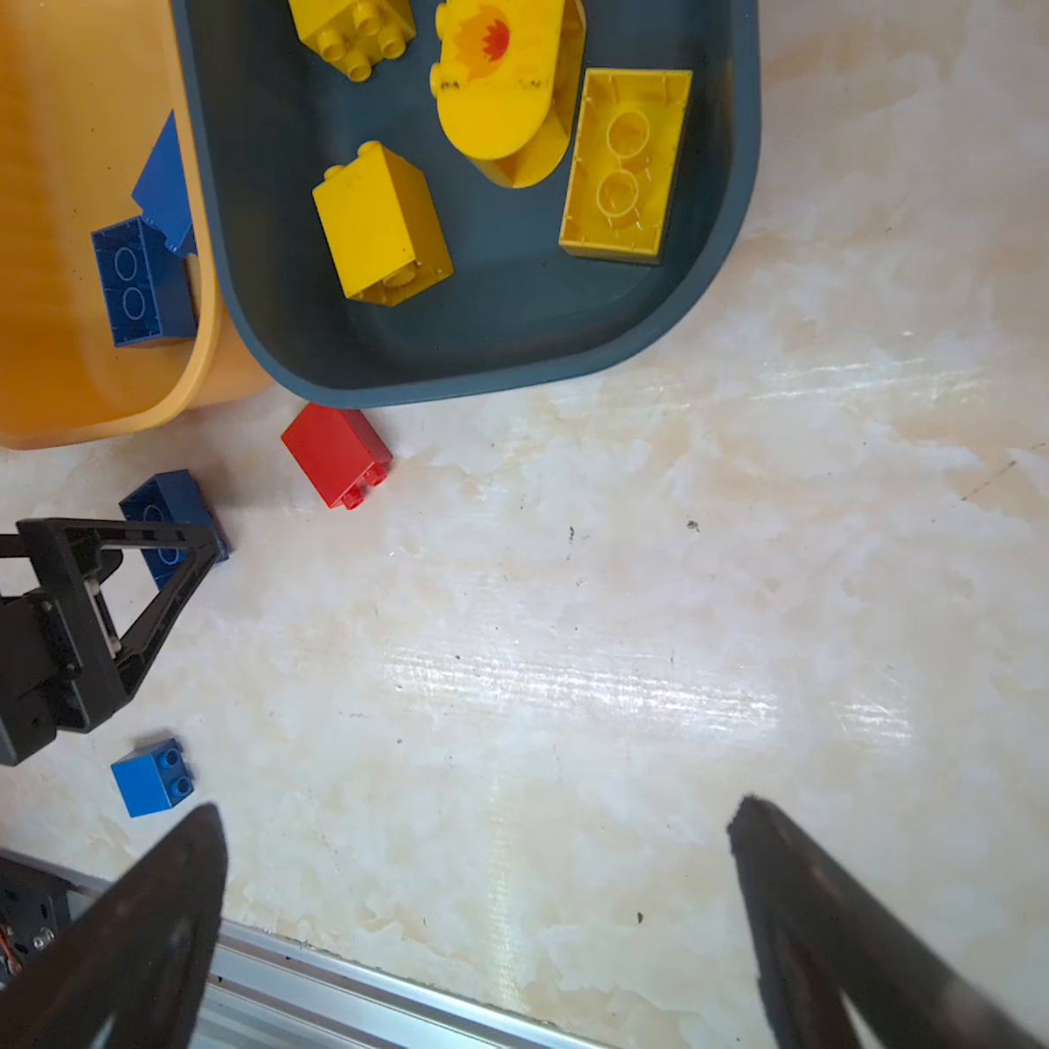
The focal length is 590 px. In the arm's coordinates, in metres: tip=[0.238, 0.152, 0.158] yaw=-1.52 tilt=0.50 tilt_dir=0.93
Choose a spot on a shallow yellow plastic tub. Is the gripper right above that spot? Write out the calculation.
Shallow yellow plastic tub: pixel (25, 93)
Where the gripper would land: (618, 582)
Error right in the picture ≈ -0.293 m
Error up in the picture ≈ 0.206 m
Picture right, in the arm's axes = (cos(yaw), sin(yaw)) = (cos(-1.52), sin(-1.52)) = (0.051, -0.999)
Picture up, in the arm's axes = (-sin(yaw), cos(yaw)) = (0.999, 0.051)
Move = error right · picture right + error up · picture up = -0.293 · (0.051, -0.999) + 0.206 · (0.999, 0.051) = (0.191, 0.303) m
Target = tip + move = (0.238, 0.152) + (0.191, 0.303) = (0.429, 0.455) m
Length of the move = √(0.191² + 0.303²) = 0.358 m
Lined up (within 0.02 m)? 0.358 ≥ 0.02, so no
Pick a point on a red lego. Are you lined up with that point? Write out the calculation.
Red lego: pixel (334, 442)
Where the gripper would land: (618, 582)
Error right in the picture ≈ -0.118 m
Error up in the picture ≈ 0.049 m
Picture right, in the arm's axes = (cos(yaw), sin(yaw)) = (cos(-1.52), sin(-1.52)) = (0.051, -0.999)
Picture up, in the arm's axes = (-sin(yaw), cos(yaw)) = (0.999, 0.051)
Move = error right · picture right + error up · picture up = -0.118 · (0.051, -0.999) + 0.049 · (0.999, 0.051) = (0.043, 0.120) m
Target = tip + move = (0.238, 0.152) + (0.043, 0.120) = (0.281, 0.272) m
Length of the move = √(0.043² + 0.120²) = 0.127 m
Lined up (within 0.02 m)? 0.127 ≥ 0.02, so no
